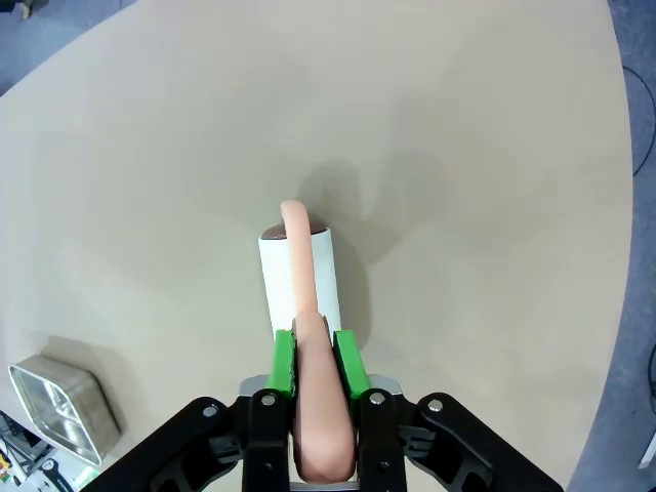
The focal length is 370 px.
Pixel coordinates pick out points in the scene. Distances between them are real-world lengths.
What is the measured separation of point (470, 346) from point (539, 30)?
0.684 ft

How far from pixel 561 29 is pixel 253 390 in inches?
9.68

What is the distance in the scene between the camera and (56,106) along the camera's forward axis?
28.0cm

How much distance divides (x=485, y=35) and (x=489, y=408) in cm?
25.3

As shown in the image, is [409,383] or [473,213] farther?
[409,383]

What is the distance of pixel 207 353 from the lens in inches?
11.89

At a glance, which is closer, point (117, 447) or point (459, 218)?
point (459, 218)

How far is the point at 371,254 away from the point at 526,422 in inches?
7.08

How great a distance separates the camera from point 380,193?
223mm

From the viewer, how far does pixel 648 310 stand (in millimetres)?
955

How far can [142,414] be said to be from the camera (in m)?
0.367

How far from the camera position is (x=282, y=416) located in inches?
3.75

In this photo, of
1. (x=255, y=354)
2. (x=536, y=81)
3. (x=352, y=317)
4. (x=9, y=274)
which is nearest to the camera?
(x=536, y=81)

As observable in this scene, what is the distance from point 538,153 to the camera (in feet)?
0.616

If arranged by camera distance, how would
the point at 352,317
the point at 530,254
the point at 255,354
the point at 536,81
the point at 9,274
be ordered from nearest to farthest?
the point at 536,81, the point at 530,254, the point at 352,317, the point at 255,354, the point at 9,274

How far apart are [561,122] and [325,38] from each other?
5.96 inches

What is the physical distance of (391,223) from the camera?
226mm

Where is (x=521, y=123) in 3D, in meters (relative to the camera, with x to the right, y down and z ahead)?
(0.112, -0.075, 0.186)

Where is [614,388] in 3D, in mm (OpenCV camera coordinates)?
(1106, 527, 1061)

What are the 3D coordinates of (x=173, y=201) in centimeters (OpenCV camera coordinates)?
(-12.0, -4.0, 26.7)

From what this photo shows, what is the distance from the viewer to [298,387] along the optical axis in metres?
0.119

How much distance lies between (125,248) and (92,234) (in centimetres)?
4.9

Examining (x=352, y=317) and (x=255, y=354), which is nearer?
(x=352, y=317)
